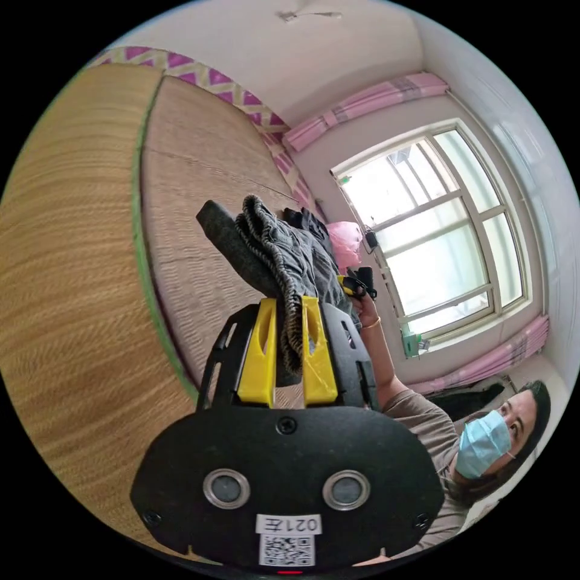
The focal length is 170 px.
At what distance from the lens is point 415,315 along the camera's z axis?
6.586ft

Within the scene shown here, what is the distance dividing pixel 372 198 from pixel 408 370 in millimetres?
2537

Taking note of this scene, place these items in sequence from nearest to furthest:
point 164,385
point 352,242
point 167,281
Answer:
point 164,385, point 167,281, point 352,242

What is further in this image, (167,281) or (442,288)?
(442,288)

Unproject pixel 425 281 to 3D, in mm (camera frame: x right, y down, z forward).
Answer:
(1772, -168, 1881)

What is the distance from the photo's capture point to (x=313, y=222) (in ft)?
3.54

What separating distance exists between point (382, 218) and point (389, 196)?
300 millimetres

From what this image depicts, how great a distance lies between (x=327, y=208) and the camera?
2.00 meters

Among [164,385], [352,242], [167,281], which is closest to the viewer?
[164,385]

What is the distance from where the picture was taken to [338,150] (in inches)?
63.33

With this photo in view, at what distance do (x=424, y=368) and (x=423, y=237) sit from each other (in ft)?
6.16

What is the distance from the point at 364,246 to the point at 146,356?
2.26 m

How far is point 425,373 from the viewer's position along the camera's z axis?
1.96 meters

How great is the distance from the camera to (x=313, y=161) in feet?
5.97

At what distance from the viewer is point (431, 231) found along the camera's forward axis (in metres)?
1.65

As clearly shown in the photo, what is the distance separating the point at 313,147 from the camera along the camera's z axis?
1.71 m

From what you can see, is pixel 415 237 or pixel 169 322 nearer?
pixel 169 322

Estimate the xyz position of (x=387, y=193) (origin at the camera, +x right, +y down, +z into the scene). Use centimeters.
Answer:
(118.4, -126.1, 172.3)

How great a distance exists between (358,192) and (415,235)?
927 mm

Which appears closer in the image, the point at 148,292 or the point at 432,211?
the point at 148,292

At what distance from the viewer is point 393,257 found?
2.00 metres

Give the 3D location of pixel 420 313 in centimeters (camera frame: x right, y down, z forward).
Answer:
(177.5, 28.1, 198.0)

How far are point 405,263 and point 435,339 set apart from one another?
1.23 meters
